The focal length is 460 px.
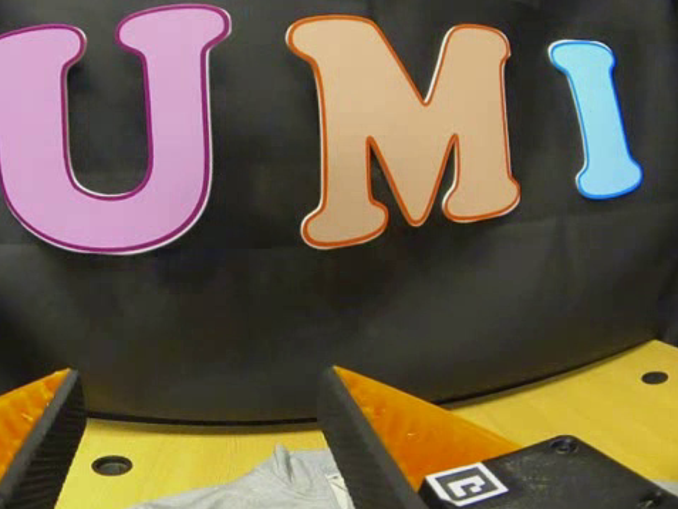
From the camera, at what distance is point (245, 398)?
60.2 centimetres

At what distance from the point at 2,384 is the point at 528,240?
0.792 meters

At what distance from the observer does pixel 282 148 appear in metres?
0.523

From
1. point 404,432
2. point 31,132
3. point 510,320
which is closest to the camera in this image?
point 404,432

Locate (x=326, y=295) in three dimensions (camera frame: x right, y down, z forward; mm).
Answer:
(-15, 59, 584)

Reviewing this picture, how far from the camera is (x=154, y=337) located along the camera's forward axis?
0.545 m

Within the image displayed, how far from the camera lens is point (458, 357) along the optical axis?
2.086 ft

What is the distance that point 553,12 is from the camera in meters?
0.614

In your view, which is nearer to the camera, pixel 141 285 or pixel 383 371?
pixel 141 285

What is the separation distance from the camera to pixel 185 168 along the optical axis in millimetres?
484

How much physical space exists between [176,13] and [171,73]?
83mm

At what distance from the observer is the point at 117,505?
0.410m

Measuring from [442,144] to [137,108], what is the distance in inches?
15.33

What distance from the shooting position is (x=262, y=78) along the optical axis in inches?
19.74

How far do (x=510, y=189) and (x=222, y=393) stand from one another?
504 mm

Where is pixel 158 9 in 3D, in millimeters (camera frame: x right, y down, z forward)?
(-191, -314, 413)

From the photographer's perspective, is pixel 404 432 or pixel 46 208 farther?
pixel 46 208
